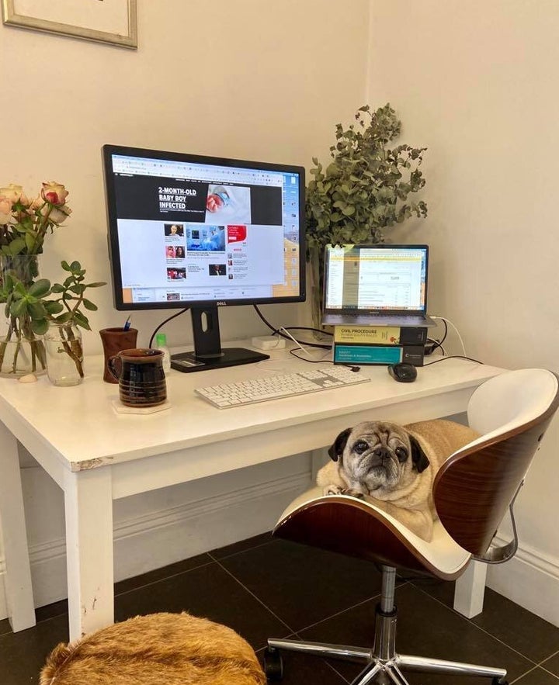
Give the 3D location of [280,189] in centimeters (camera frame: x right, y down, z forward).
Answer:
(0, -45, 163)

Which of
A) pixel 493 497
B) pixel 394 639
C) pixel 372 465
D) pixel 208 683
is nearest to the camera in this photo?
pixel 208 683

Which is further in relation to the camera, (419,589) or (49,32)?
(419,589)

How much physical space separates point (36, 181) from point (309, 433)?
3.28 feet

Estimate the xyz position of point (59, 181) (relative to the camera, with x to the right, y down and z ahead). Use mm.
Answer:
(-606, -444, 1522)

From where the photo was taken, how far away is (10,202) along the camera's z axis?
4.24 feet

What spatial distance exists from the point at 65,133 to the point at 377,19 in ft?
4.02

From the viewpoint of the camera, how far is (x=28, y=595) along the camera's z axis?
1549 millimetres

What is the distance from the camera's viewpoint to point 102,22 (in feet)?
4.94

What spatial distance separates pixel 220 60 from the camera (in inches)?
68.2

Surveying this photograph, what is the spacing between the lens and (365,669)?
4.28 feet

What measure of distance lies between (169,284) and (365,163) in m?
0.74

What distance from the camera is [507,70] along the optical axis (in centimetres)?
161

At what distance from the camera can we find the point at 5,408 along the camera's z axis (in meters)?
1.24

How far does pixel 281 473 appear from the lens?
2.09m

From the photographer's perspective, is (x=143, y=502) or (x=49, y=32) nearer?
(x=49, y=32)

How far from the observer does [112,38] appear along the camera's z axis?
1525 millimetres

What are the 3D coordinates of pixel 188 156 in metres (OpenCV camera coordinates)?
(-0.24, -0.49, 1.46)

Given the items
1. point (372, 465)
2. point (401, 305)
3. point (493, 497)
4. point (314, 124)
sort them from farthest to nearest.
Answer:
1. point (314, 124)
2. point (401, 305)
3. point (372, 465)
4. point (493, 497)

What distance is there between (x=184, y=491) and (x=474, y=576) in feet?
3.10

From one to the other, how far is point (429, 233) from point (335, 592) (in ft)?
4.01

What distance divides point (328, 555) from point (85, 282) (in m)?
1.25
